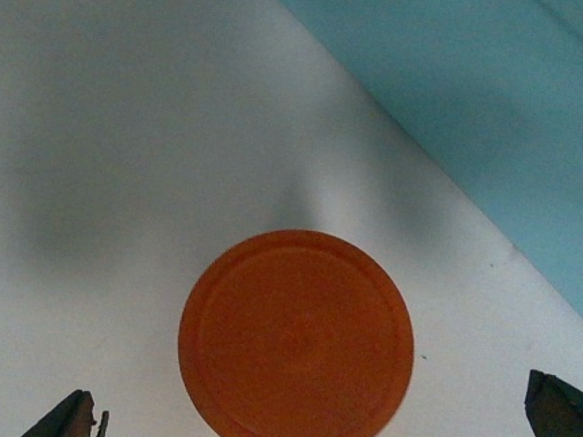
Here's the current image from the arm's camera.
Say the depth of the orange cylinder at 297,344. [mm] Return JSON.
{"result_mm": 103}
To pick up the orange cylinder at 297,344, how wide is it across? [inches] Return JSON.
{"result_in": 1.8}
